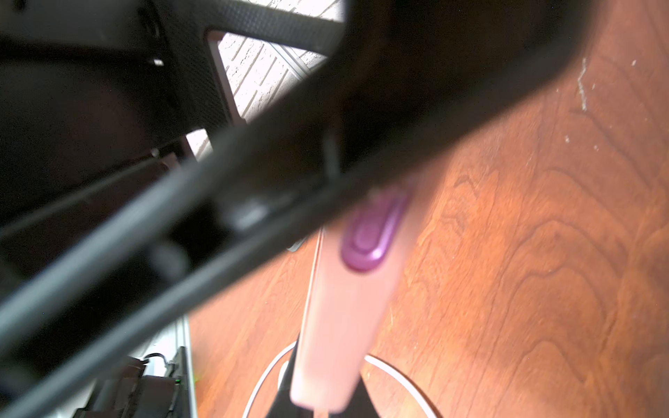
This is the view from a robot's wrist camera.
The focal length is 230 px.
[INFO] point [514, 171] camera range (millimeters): 192
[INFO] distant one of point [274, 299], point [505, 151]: point [274, 299]
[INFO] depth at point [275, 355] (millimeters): 301
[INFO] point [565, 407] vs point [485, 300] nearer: point [565, 407]
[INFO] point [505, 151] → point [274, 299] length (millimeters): 330
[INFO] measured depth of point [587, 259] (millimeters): 141
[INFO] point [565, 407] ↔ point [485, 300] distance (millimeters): 58
